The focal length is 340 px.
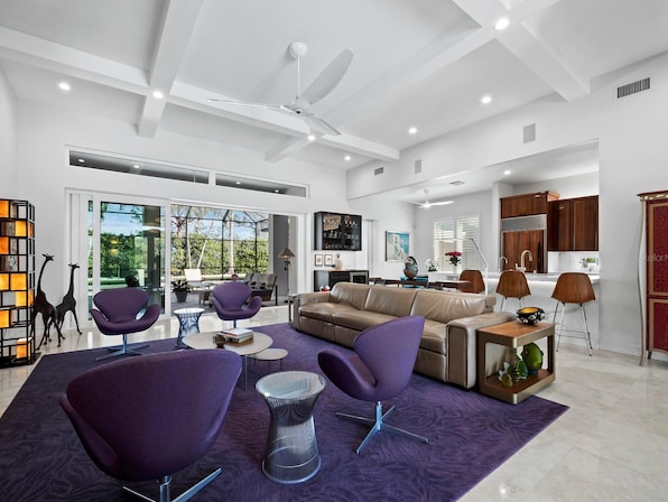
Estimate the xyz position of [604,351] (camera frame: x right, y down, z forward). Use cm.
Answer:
(356, 133, 452)

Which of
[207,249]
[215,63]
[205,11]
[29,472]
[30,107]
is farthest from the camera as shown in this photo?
[207,249]

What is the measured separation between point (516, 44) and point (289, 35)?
7.99ft

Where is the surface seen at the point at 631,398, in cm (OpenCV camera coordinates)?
(261, 130, 302)

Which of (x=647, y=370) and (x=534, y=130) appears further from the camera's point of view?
(x=534, y=130)

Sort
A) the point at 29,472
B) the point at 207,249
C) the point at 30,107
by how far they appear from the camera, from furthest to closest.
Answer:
the point at 207,249 > the point at 30,107 > the point at 29,472

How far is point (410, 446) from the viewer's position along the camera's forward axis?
2.23 m

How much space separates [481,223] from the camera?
30.3 ft

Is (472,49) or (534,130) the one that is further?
(534,130)

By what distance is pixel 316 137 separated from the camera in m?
6.23

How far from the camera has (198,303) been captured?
9.29m

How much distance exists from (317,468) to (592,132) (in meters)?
5.41

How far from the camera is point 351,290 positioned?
5.43m

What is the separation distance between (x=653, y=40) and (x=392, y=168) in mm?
4592

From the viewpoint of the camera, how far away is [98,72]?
13.2 feet

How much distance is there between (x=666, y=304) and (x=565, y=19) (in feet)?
10.6

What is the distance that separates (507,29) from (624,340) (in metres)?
4.05

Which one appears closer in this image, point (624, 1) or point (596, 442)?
point (596, 442)

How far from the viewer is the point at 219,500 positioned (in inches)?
66.9

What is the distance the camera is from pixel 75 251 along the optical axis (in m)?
5.66

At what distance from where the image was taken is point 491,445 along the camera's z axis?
2.25m

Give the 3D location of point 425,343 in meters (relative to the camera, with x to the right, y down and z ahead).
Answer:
(0.91, 0.94, 3.40)

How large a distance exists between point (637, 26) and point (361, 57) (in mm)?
2910
